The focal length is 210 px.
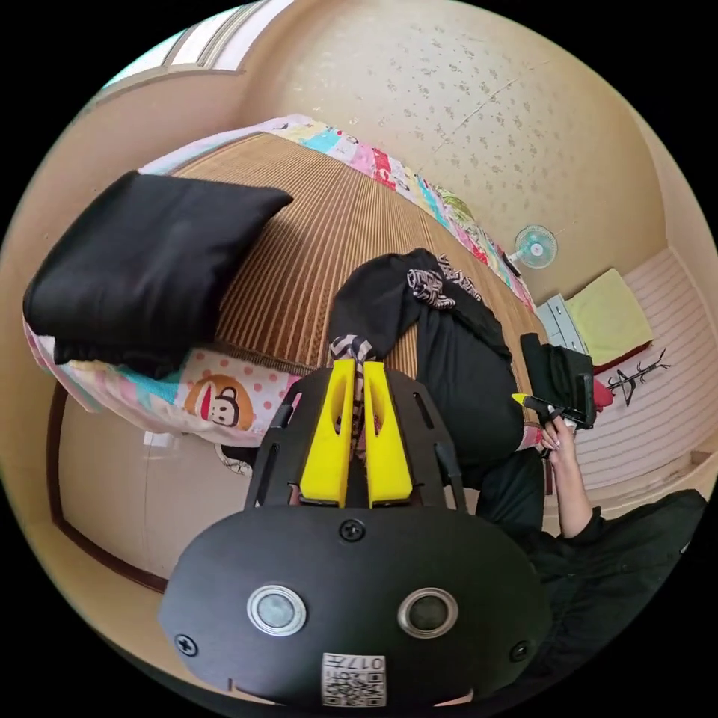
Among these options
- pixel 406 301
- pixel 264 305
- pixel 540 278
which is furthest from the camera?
pixel 540 278

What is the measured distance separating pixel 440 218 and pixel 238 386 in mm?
1442

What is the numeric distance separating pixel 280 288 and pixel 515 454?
1.009 meters

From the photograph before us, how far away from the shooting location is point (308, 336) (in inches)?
13.92

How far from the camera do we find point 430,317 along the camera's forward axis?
504 mm

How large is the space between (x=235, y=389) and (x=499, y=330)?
94.3cm

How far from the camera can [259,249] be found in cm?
36.6

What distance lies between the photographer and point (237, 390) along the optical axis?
10.48 inches

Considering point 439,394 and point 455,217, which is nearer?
point 439,394

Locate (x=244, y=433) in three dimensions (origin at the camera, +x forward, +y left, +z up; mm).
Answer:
(256, 162, -90)

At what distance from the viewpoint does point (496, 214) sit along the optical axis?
1577 millimetres

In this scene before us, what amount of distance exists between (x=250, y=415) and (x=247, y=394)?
30mm

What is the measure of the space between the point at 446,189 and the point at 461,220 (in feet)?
1.700

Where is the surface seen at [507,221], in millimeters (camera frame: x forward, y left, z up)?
(1606, -1557, 1575)

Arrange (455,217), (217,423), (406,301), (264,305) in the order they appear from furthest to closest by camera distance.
1. (455,217)
2. (406,301)
3. (264,305)
4. (217,423)

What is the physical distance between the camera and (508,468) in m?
0.679

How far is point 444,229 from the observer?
3.337 feet

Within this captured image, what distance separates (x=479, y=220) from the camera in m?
1.695

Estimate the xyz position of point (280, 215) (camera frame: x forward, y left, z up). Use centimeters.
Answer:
(42.7, 20.8, 38.4)

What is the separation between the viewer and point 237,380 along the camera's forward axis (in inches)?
10.64

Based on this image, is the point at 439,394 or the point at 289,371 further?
the point at 439,394

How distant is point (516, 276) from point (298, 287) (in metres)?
2.358

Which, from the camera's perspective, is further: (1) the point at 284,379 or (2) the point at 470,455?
(2) the point at 470,455
